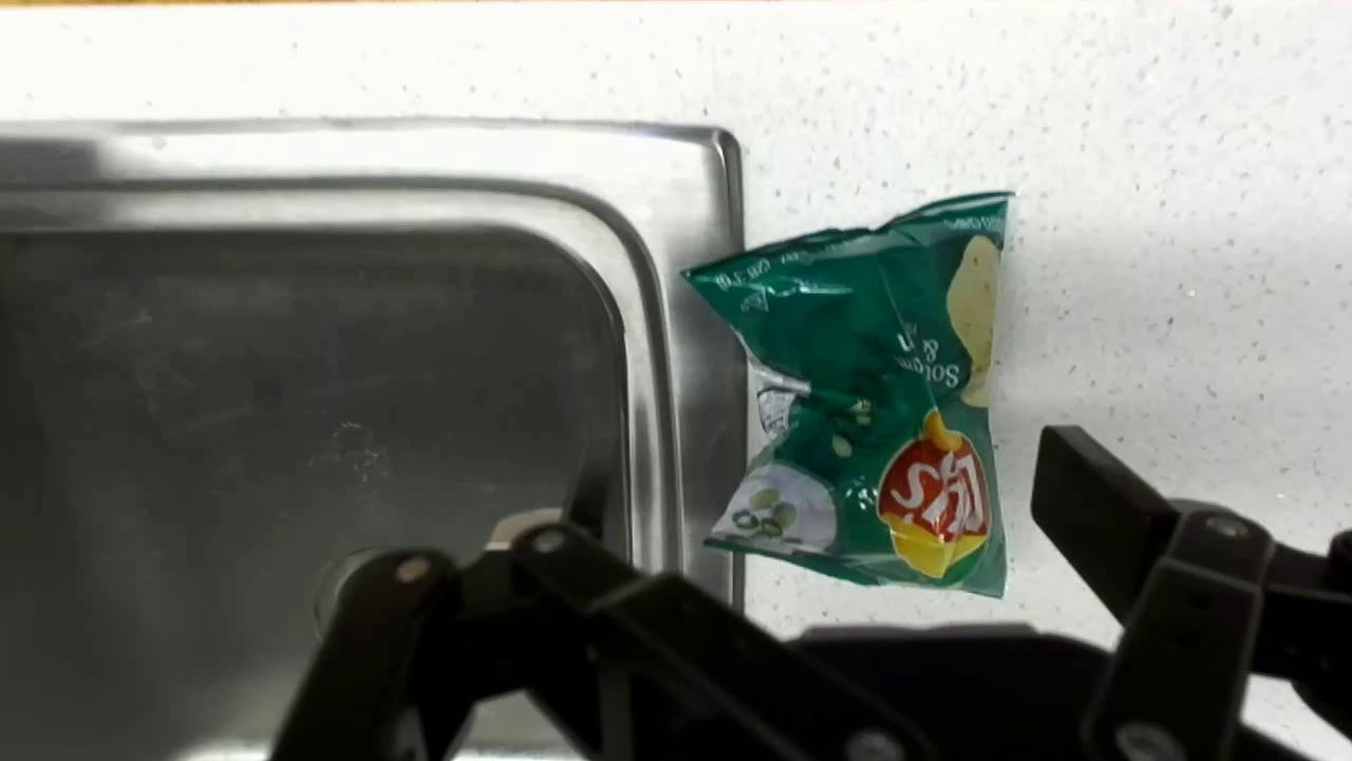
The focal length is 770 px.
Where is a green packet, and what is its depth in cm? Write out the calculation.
Location: (857, 308)
Endpoints: (842, 577), (847, 229)
Size in the image = sqrt((847 - 842)^2 + (577 - 229)^2) = 348 px
Physical size: about 11.7 cm
Depth = focal length * physical size / size in the image = 770 * 11.7 / 348 = 25.9 cm
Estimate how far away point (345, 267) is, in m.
0.437
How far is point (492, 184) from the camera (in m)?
0.292
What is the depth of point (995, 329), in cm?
30.7
